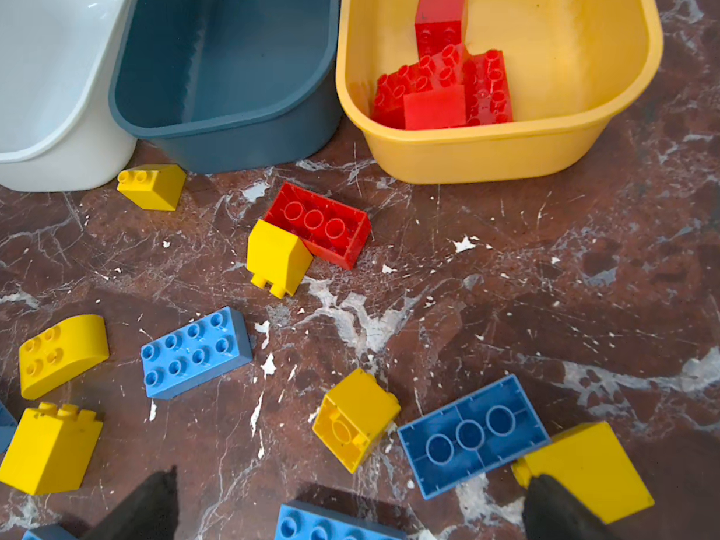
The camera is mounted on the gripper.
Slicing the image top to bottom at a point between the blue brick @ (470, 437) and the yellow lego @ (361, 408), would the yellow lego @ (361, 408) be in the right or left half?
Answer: left
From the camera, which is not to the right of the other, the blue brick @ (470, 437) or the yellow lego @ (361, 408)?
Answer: the yellow lego
